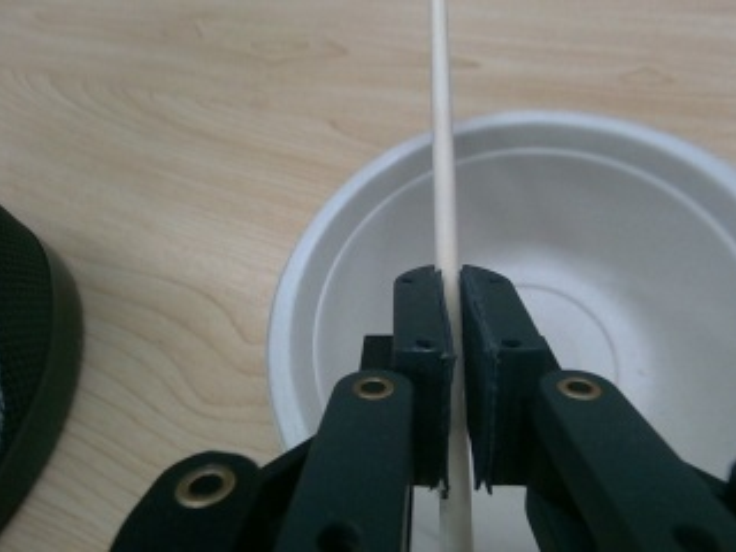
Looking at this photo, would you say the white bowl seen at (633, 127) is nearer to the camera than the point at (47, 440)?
yes

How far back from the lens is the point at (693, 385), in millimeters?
approx. 131 mm

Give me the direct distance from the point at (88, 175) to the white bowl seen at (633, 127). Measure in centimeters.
approx. 26 cm

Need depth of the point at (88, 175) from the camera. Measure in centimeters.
approx. 27 cm

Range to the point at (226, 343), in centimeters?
approx. 19 cm

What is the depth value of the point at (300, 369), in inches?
approx. 5 in

